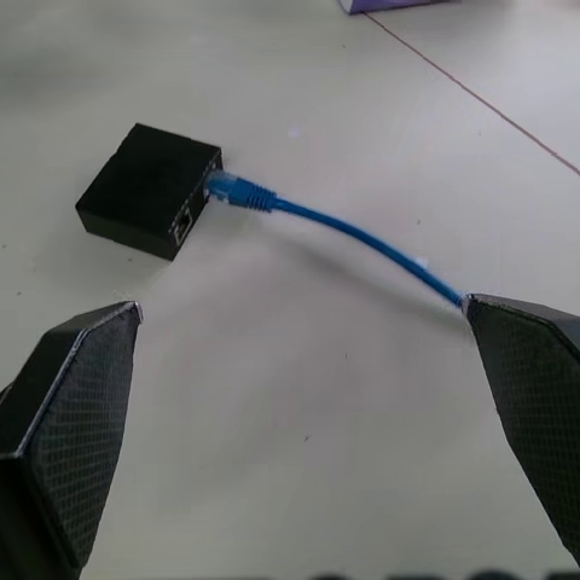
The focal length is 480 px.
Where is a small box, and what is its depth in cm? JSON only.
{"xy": [143, 202], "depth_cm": 19.9}
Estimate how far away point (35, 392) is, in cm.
6.4
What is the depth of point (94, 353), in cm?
7.6
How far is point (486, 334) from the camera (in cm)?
9.4
